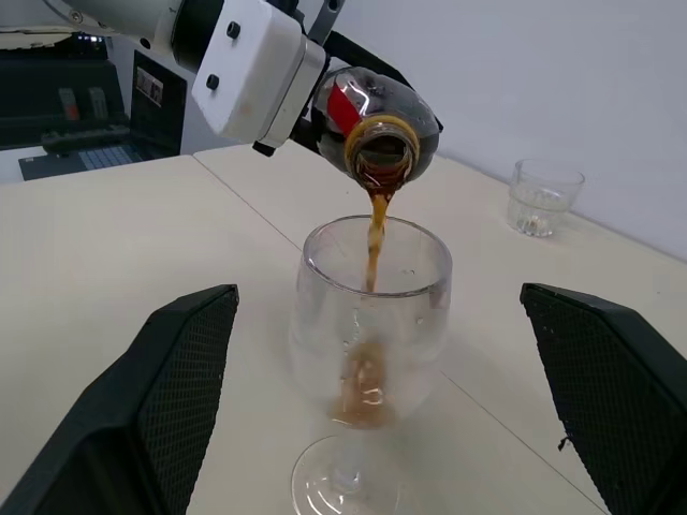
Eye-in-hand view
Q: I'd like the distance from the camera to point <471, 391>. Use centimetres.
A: 33.0
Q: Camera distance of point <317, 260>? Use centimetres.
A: 16.9
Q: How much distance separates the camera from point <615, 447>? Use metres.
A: 0.070
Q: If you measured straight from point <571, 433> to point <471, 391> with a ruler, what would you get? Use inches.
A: 10.3
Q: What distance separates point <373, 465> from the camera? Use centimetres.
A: 27.4
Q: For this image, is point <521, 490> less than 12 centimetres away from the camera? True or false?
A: false
